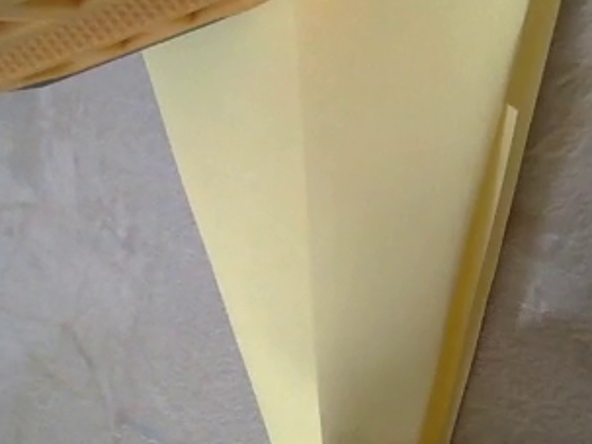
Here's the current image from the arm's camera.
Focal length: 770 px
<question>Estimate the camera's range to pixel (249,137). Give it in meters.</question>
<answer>0.116 m</answer>
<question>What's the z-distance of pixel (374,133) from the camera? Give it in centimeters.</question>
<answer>9.5 cm</answer>
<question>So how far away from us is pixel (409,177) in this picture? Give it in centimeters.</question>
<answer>9.1 cm</answer>
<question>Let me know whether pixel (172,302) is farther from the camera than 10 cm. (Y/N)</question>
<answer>Y</answer>
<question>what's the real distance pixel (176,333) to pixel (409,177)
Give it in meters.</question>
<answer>0.071 m</answer>
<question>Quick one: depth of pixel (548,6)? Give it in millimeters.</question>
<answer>73 mm</answer>
